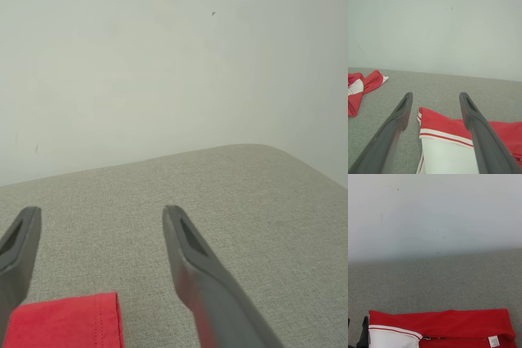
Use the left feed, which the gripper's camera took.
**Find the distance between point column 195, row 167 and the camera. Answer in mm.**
The distance between the lens and point column 195, row 167 is 465 millimetres.

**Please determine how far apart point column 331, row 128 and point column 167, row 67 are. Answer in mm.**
Point column 167, row 67 lies at a distance from point column 331, row 128 of about 402 millimetres.

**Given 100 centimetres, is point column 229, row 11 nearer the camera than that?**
yes

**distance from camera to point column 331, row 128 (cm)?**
Along the camera's viewing axis, point column 331, row 128 is 75.3 centimetres out.

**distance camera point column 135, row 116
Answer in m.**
In camera coordinates, point column 135, row 116 has a depth of 0.616 metres.

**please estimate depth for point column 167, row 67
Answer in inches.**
In this image, the depth of point column 167, row 67 is roughly 23.4 inches.

